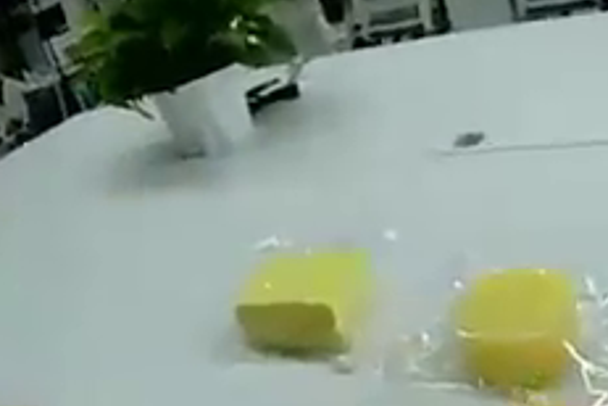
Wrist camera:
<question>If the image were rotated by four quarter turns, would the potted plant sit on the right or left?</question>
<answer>left</answer>
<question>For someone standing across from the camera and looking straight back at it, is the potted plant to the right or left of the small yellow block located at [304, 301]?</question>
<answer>right</answer>
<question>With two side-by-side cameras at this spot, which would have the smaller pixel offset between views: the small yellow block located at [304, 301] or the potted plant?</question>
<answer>the potted plant</answer>
